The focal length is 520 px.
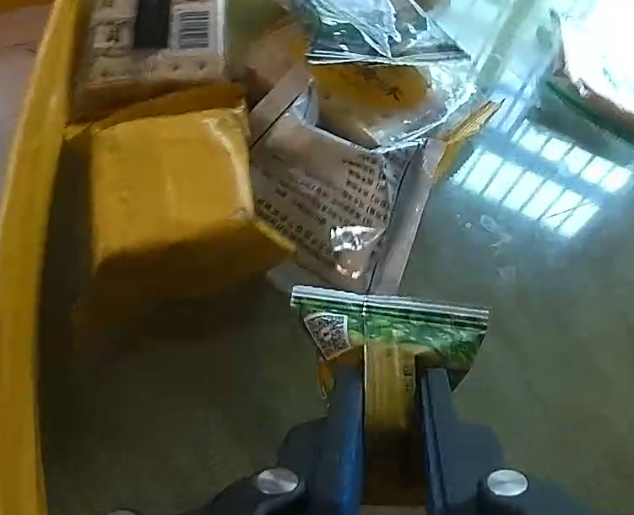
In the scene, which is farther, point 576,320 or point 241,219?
point 576,320

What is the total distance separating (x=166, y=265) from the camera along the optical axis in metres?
0.140

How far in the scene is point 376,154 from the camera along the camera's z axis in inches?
6.29

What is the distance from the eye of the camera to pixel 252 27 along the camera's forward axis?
19.4cm

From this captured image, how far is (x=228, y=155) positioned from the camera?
0.155m

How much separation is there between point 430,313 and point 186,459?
98 millimetres

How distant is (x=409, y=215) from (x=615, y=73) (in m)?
0.181

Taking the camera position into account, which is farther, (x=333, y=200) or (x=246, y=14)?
(x=246, y=14)

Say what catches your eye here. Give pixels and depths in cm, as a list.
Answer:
- yellow tray (18, 225): 12.7 cm
- green-and-yellow snack packet (390, 344): 12.3 cm

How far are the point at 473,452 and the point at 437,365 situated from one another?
37mm

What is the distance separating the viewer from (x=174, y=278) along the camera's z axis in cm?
14.5

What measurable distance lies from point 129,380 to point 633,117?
0.264m

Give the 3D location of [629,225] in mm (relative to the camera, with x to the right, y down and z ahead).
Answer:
(168, -17, 246)

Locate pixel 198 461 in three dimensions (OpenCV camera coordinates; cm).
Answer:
(-4.1, 6.8, 16.4)

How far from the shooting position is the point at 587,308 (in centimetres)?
21.6

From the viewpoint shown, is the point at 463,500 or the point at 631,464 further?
the point at 631,464

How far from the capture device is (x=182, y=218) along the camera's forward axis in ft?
0.458

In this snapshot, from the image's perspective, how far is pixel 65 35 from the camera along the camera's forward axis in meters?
0.167
